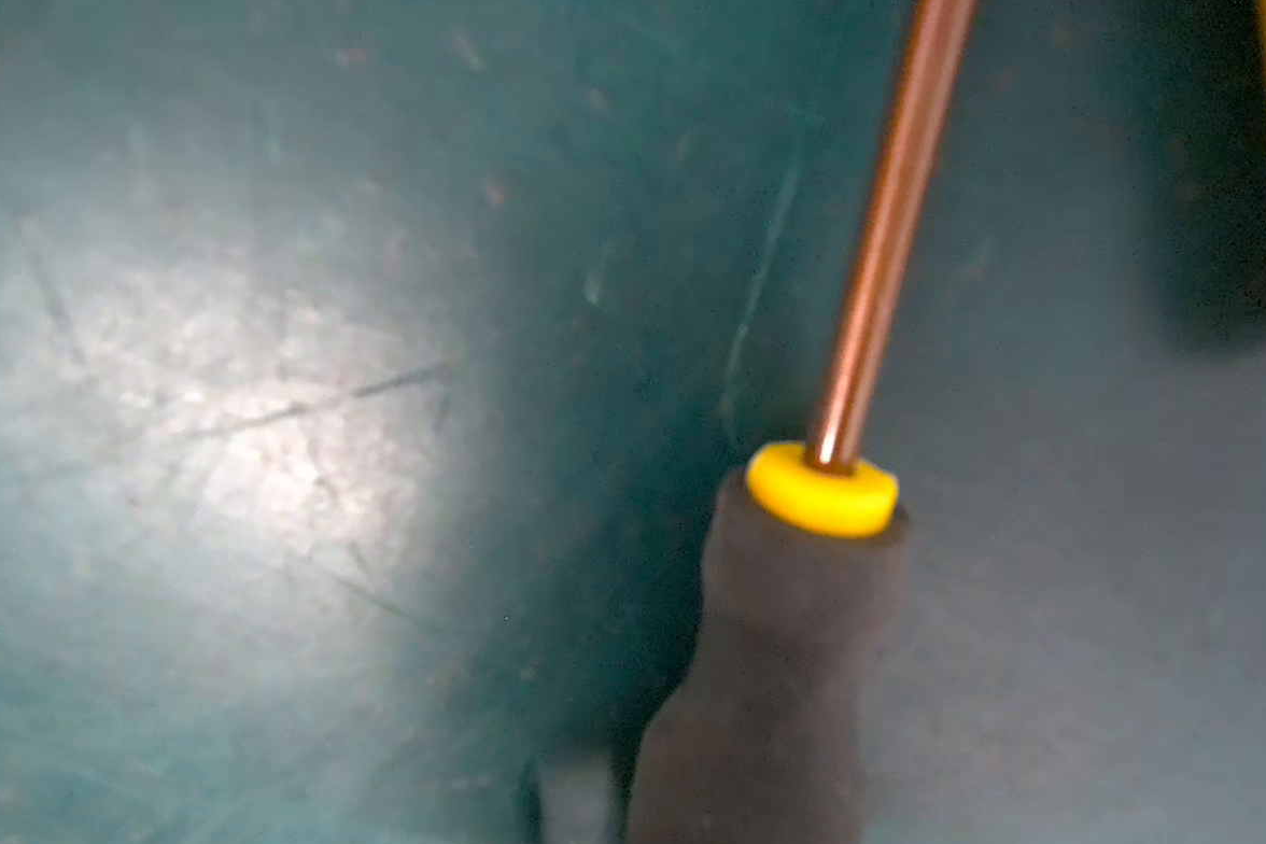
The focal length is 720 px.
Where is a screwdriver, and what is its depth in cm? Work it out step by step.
Position in the image: (745, 807)
Opposite edges: (719, 491), (907, 520)
Size in the image = sqrt((907 - 719)^2 + (520 - 491)^2) = 190 px
True size: about 1.9 cm
Distance = focal length * true size / size in the image = 720 * 1.9 / 190 = 7.2 cm
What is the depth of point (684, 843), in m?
0.08
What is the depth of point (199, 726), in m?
0.09
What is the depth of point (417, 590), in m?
0.09
